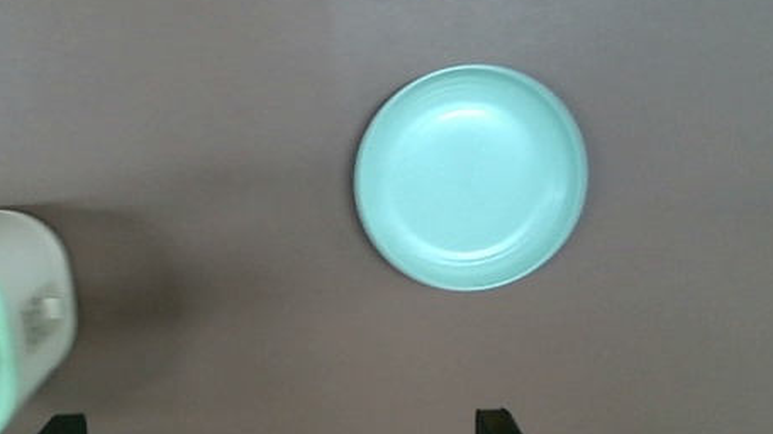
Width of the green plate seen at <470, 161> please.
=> About 8.1 in.
